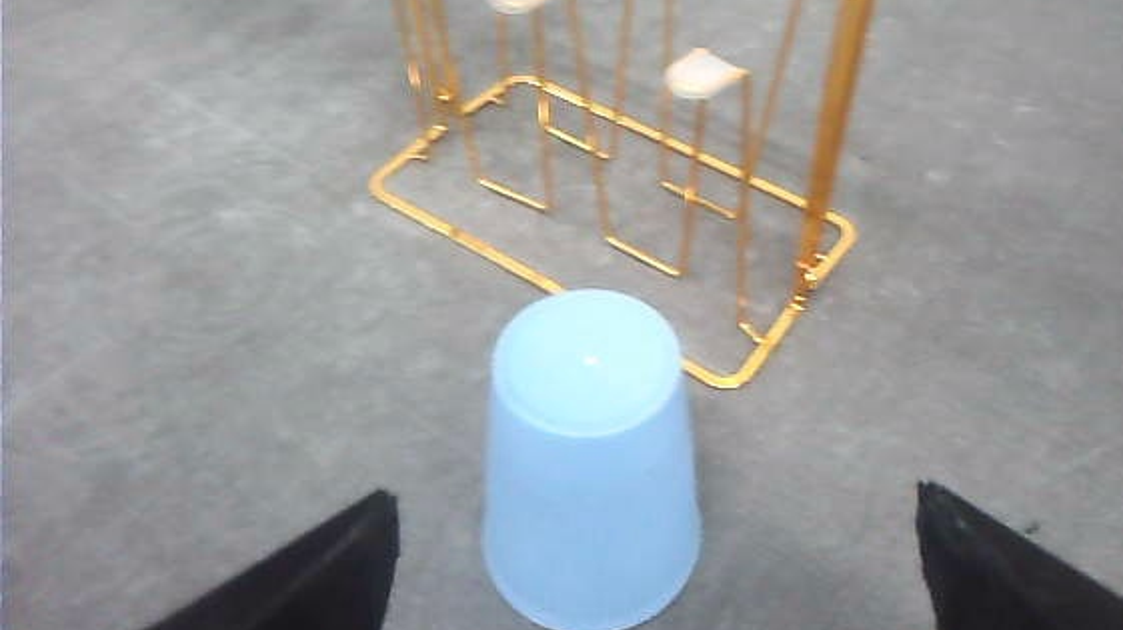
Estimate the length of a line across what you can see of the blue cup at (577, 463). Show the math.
True size ≈ 6.6 cm
Opposite edges: (487, 463), (693, 463)
Size in pixels = 693 - 487 = 206 px
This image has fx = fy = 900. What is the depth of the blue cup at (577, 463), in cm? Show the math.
Depth = focal length × true size / size in pixels = 900 × 6.6 / 206 = 28.8 cm
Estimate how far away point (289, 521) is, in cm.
34.9
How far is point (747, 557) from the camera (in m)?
0.34
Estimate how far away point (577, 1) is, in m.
0.61
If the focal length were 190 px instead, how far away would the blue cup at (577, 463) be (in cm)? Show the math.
Depth = focal length × true size / size in pixels = 190 × 6.6 / 206 = 6.1 cm
